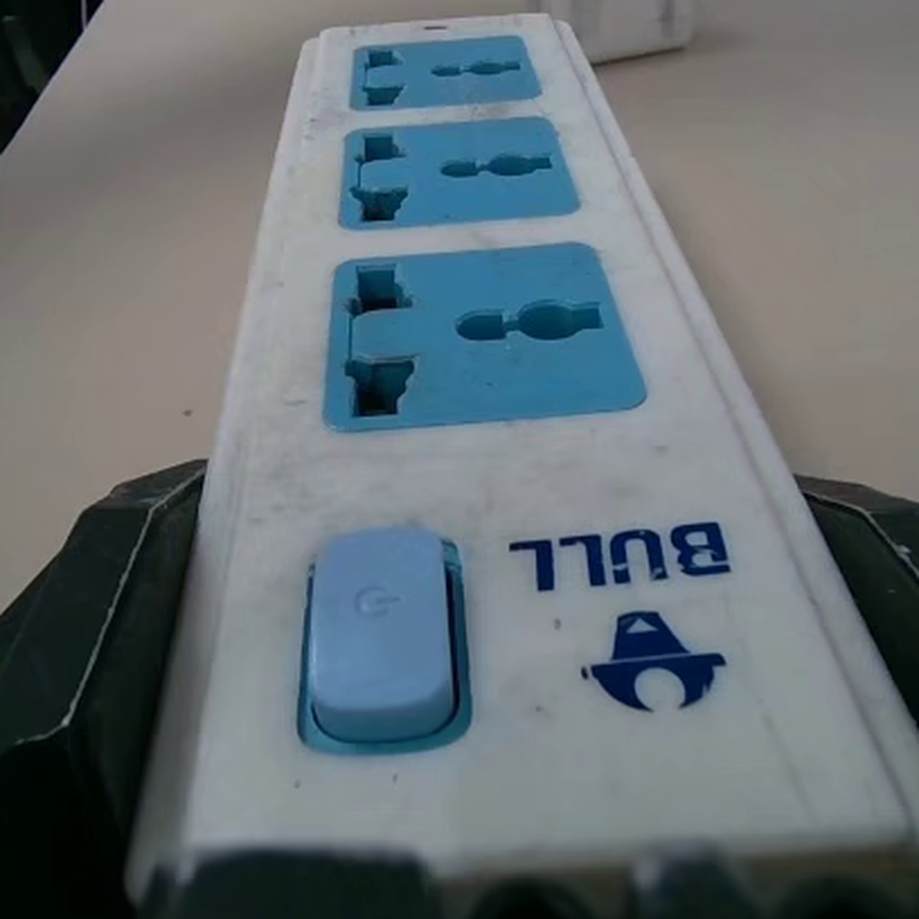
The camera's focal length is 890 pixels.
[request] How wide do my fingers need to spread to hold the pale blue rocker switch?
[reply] 1.1 centimeters.
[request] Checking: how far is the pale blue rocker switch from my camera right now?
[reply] 6.6 centimeters.
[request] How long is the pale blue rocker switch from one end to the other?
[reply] 1.6 centimeters.
